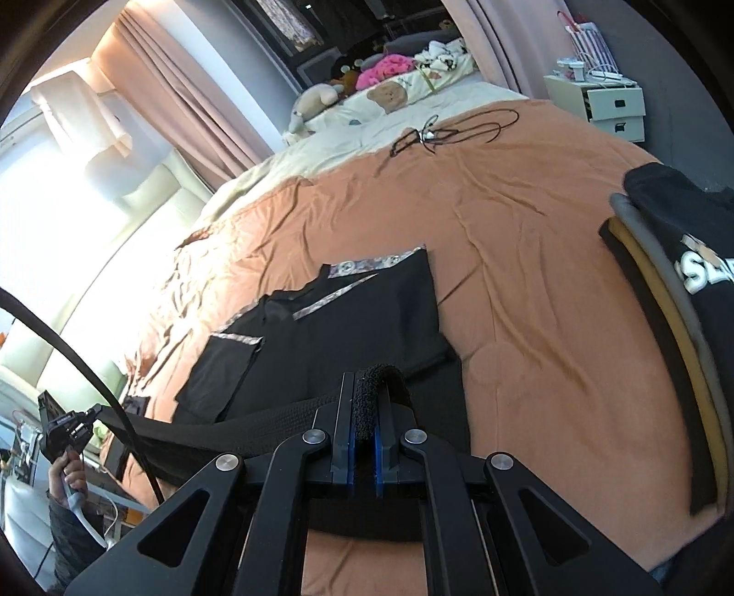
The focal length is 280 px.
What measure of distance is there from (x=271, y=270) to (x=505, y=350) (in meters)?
0.510

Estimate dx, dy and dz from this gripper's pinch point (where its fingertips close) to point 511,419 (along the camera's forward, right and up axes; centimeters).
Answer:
(7.2, 11.8, -5.2)

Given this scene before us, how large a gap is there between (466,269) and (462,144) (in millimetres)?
410

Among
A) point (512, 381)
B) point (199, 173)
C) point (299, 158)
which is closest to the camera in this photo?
point (512, 381)

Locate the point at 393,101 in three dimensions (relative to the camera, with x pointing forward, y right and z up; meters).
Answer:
(1.116, 0.146, 0.989)

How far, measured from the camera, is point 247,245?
788 mm

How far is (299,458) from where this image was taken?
0.071 meters

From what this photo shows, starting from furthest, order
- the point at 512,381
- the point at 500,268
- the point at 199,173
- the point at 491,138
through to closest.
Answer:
the point at 199,173
the point at 491,138
the point at 500,268
the point at 512,381

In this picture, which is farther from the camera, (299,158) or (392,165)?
(299,158)

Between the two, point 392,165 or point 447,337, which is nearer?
point 447,337

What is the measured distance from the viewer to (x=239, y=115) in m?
1.174

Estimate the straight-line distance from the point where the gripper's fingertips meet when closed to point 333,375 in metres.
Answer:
0.208

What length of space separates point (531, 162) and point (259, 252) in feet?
2.120

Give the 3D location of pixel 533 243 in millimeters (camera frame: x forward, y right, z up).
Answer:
(308, 210, 81)

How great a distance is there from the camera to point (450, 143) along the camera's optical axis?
1.916 feet

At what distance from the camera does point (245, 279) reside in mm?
655

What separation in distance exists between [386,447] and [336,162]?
95.0 centimetres

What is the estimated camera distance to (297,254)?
22.99 inches

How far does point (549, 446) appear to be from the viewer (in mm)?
172

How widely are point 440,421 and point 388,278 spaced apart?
21.2 centimetres

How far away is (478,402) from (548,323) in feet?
0.337

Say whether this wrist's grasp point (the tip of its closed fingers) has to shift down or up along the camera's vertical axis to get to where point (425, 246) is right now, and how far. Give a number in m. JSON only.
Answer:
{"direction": "up", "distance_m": 0.125}

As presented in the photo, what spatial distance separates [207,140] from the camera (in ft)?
4.057

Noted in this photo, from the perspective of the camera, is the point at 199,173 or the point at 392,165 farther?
the point at 199,173

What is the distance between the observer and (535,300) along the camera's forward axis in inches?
10.18

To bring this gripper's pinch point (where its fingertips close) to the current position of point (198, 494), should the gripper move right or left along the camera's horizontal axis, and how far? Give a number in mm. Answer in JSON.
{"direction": "left", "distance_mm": 44}

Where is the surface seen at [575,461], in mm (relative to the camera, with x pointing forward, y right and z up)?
(156, 163, -117)
